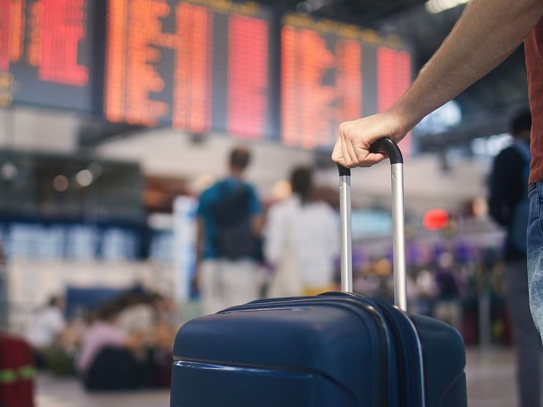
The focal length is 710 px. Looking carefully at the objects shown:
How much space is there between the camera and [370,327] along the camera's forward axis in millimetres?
1036

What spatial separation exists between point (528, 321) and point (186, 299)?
7726mm

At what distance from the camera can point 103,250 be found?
14426 mm

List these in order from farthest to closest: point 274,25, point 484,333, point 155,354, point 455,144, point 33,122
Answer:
point 455,144, point 33,122, point 484,333, point 155,354, point 274,25

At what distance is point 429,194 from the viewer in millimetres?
19565

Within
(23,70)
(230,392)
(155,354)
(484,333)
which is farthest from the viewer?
(484,333)

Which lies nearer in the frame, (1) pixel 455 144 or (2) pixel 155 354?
(2) pixel 155 354

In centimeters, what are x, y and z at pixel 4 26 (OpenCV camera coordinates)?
(-165, -110, 432)

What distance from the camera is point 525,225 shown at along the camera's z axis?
3.46 m

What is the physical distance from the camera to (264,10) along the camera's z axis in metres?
5.44

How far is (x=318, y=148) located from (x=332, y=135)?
0.18 m

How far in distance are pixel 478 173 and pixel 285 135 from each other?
15610 millimetres

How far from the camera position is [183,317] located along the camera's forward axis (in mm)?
7848

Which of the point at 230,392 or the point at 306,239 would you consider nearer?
the point at 230,392

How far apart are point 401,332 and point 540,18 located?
1.59 ft

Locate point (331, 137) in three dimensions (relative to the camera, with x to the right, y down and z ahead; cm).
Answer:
(48, -52, 565)

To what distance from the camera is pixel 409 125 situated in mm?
1136

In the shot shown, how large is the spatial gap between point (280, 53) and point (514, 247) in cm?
264

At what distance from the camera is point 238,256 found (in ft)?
15.9

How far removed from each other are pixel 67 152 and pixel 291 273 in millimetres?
10233

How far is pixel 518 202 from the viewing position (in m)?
3.54

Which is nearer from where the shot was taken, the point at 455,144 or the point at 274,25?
the point at 274,25

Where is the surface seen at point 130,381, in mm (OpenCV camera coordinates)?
(-1301, 1645, 6469)
